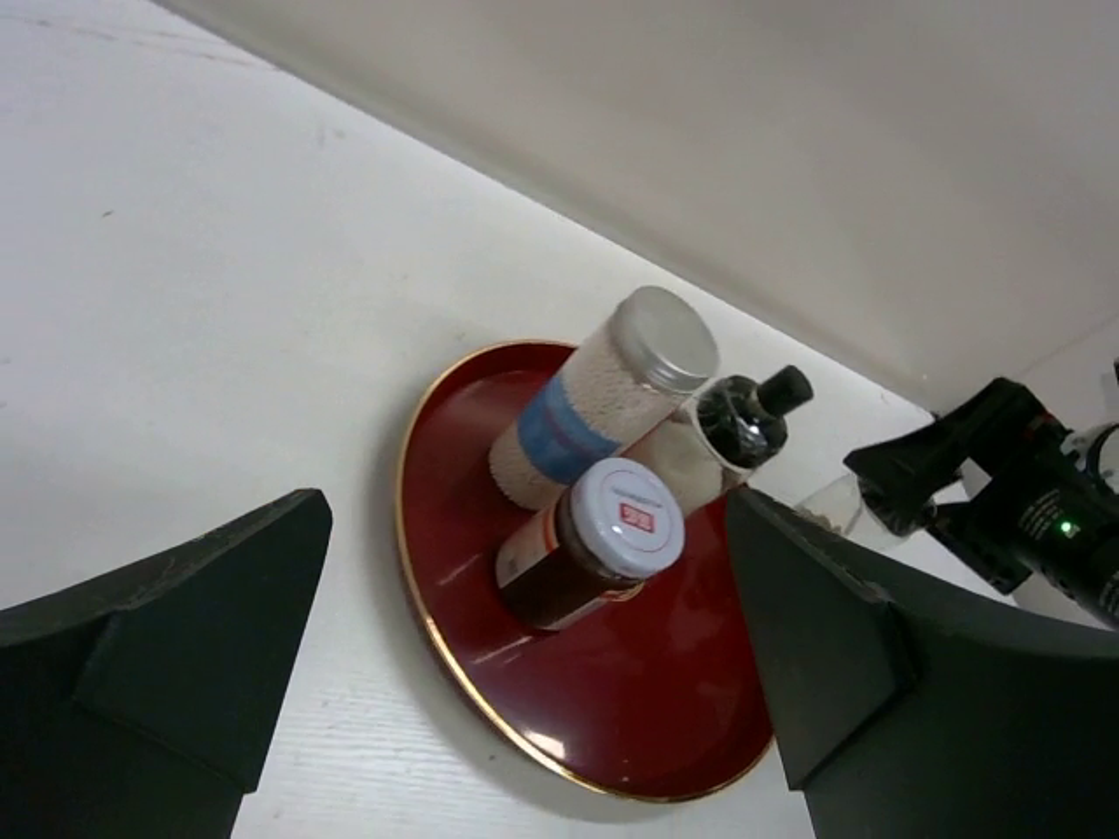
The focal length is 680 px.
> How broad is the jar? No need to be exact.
Approx. 61mm.
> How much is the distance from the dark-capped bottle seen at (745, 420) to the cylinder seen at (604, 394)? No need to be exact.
Approx. 106mm.
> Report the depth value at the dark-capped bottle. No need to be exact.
Approx. 404mm.
